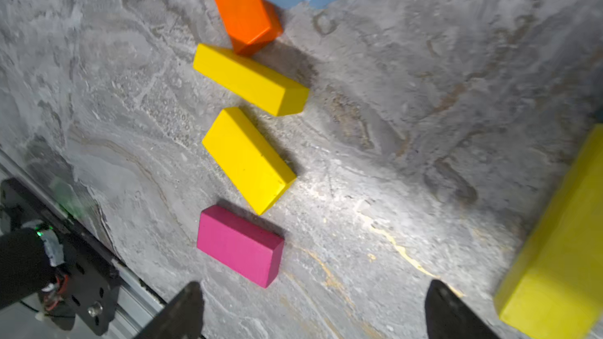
Operator: Looking at the image, how far left or right of the fingertips is the long yellow block at 243,152? Roughly is fine.
Robot: Left 2 inches.
Operator: Determine whether the magenta block at 237,242 is within 3.1 inches of the end-effector fingertips. Answer yes or no.
Robot: No.
Operator: Determine the axial distance between the fingertips and the long yellow block at 243,152. Roughly is fine.
Robot: 3 inches.
